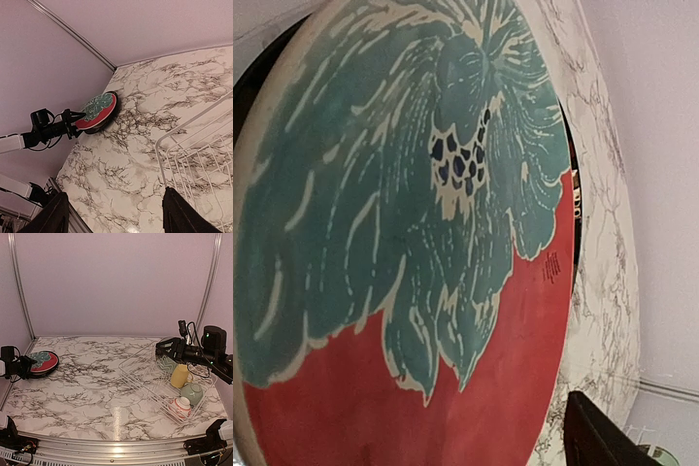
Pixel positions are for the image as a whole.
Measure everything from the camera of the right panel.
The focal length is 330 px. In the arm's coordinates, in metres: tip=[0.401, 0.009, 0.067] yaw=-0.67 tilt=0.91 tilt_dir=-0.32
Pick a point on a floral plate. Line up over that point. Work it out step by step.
Floral plate: at (400, 224)
Spot straight below the gripper: (366, 348)
Error right in the picture ~ 0.011 m
Error up in the picture ~ 0.054 m
Picture right, in the arm's axes = (cos(yaw), sin(yaw)) = (cos(-0.67), sin(-0.67)) = (0.784, -0.621)
Picture up, in the arm's axes = (-sin(yaw), cos(yaw)) = (0.621, 0.784)
Move = error right * picture right + error up * picture up = 0.011 * (0.784, -0.621) + 0.054 * (0.621, 0.784) = (0.042, 0.036) m
Goal = tip + move = (0.401, 0.009) + (0.042, 0.036) = (0.443, 0.045) m
Length of the move = sqrt(0.042**2 + 0.036**2) = 0.055 m
Lined up to begin with (within 0.02 m)? 0.055 >= 0.02, so no
